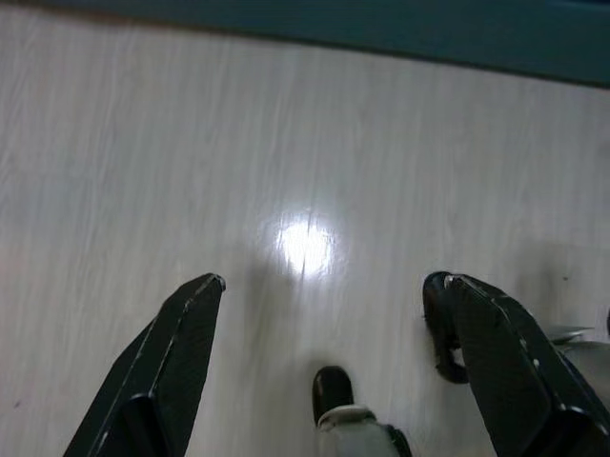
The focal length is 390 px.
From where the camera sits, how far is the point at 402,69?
0.680m

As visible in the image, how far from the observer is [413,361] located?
2.055 feet

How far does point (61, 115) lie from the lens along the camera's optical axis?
0.632m

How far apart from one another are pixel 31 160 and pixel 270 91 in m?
0.399

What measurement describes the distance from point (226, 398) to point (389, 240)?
359 mm

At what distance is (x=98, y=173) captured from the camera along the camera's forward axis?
2.050 feet

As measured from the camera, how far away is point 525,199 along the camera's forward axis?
66.8 cm

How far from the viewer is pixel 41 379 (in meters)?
0.581

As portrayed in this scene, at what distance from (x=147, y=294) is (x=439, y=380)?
48.4cm

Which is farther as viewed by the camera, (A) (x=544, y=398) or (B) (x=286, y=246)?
(B) (x=286, y=246)

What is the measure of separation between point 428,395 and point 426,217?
0.288 meters

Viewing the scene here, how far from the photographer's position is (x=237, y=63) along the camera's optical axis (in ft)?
2.166

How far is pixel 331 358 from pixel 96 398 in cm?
58.5

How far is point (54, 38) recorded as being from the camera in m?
0.648

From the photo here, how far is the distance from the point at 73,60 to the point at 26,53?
0.077m

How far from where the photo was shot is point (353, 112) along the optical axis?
2.180 ft

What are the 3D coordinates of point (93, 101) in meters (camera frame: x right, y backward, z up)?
(-0.352, -0.638, 0.208)

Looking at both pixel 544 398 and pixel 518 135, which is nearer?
pixel 544 398

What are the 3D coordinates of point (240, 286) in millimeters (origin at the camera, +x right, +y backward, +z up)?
(-107, -623, -93)

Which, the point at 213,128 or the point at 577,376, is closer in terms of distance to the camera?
the point at 577,376

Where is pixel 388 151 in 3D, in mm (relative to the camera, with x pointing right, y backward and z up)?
(137, -661, 129)
